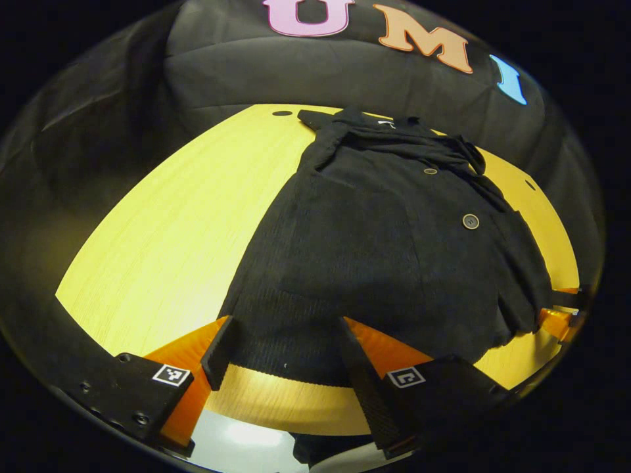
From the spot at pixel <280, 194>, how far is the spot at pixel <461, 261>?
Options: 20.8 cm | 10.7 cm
20.8 cm
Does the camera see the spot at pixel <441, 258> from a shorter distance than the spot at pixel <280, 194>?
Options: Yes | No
Yes
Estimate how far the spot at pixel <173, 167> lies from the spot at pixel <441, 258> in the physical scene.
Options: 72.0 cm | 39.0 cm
39.0 cm
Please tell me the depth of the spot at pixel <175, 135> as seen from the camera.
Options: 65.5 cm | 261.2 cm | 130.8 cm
65.5 cm
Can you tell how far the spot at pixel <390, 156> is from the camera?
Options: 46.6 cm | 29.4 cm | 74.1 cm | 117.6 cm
29.4 cm
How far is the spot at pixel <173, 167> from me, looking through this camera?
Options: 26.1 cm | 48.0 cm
26.1 cm
